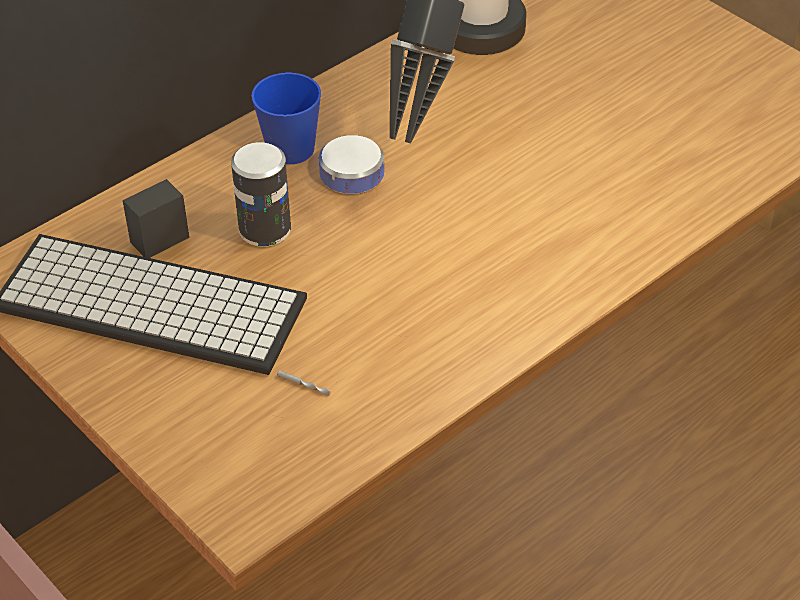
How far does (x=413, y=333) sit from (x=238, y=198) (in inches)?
10.89

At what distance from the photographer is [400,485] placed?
2886mm

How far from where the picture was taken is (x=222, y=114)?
2.576 metres

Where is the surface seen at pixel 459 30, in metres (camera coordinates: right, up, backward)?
(0.084, 0.381, -2.244)

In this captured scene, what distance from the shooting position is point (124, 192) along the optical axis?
206.6 cm

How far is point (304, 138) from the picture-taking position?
2069 millimetres

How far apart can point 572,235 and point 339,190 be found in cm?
30.6

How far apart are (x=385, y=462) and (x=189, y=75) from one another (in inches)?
37.43

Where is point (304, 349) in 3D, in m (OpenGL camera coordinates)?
(-0.113, -0.058, -1.870)

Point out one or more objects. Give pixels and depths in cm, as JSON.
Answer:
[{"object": "keyboard", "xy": [152, 303], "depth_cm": 190.2}, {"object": "cup", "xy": [288, 113], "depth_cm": 212.1}]

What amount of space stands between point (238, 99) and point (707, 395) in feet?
3.562

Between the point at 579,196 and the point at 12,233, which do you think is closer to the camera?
the point at 579,196

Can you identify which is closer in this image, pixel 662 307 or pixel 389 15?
pixel 389 15

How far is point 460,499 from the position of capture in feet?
9.391

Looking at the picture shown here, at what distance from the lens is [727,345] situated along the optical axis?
311.6 cm

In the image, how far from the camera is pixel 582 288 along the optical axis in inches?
76.17

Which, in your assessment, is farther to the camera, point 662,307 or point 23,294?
point 662,307

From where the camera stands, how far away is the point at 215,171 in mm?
2093
